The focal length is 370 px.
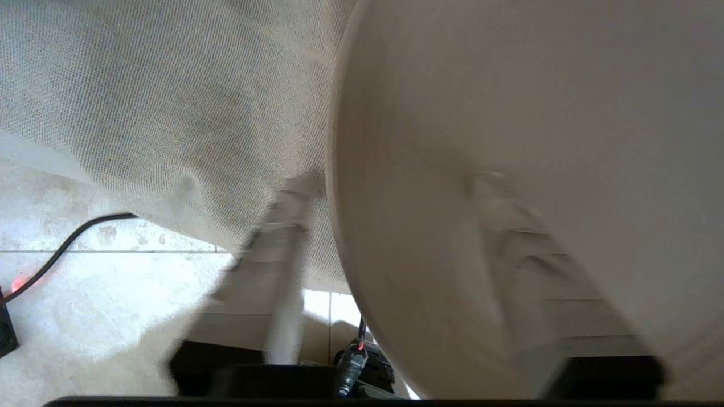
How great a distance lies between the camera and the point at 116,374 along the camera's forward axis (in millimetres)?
577

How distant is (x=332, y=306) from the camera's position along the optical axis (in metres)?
0.611

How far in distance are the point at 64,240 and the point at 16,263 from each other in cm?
7.5

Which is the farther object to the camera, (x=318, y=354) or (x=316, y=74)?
(x=318, y=354)

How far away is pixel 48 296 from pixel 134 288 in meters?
0.123

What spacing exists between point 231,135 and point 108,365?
62.6 cm

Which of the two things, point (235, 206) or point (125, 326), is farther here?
point (125, 326)

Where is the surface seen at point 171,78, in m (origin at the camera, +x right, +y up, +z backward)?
(-0.065, 0.043, -0.127)

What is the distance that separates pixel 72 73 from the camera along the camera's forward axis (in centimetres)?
12.2

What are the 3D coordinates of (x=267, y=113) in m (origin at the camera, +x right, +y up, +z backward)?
(-0.033, 0.032, -0.132)

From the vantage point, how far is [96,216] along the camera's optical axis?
0.556 m

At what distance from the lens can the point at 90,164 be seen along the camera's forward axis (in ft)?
0.437

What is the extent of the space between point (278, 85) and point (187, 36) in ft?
0.109

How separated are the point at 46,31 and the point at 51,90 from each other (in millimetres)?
18

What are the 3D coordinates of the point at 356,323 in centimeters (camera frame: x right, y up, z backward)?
(-0.9, -20.0, -61.9)

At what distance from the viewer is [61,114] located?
126 millimetres

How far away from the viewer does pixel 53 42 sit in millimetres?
118

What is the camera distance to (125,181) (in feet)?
0.449

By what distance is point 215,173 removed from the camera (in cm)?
13.7

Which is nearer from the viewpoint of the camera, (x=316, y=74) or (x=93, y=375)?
(x=316, y=74)

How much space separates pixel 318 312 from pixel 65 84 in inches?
21.01
